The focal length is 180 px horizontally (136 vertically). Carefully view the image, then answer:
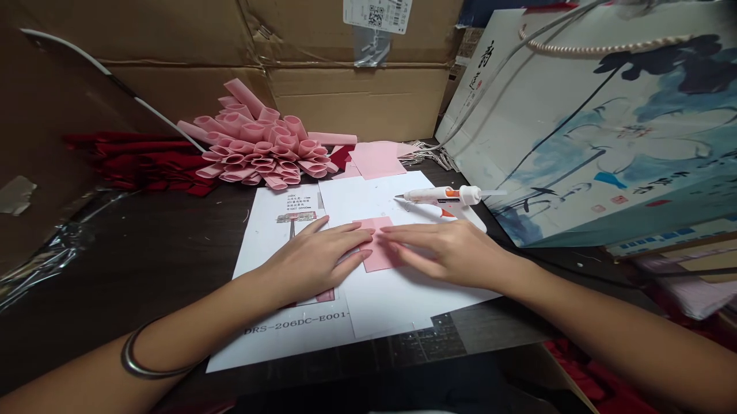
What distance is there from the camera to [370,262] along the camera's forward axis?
23.5 cm

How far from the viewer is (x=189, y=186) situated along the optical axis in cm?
31.7

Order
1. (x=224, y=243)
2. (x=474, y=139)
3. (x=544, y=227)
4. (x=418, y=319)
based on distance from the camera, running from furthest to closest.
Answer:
(x=474, y=139) > (x=224, y=243) > (x=544, y=227) > (x=418, y=319)

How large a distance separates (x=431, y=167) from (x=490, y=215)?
175mm

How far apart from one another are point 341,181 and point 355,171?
0.041m

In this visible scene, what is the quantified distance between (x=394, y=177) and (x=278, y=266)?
0.275m

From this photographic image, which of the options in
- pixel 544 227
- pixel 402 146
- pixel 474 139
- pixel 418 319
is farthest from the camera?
pixel 402 146

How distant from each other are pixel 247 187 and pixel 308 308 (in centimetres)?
27.2

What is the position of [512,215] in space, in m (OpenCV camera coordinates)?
(0.210, 0.013, 0.266)

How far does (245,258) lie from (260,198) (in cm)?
13.5

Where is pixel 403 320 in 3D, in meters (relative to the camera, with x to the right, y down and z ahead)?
(0.037, 0.156, 0.193)

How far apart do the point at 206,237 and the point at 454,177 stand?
17.29 inches

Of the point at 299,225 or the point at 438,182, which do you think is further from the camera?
the point at 438,182

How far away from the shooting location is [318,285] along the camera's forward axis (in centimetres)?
18.2

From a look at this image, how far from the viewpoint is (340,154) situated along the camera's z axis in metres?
0.382

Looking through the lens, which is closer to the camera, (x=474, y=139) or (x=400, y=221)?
(x=400, y=221)

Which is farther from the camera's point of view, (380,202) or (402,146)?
(402,146)

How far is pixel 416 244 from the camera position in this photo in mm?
184

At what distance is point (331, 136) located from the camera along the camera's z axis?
38.2 cm

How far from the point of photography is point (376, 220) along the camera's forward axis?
0.938 feet

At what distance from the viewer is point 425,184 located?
0.353m

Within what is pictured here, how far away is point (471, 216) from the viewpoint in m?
0.249

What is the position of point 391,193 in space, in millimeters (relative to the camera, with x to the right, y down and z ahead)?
(42, -35, 329)
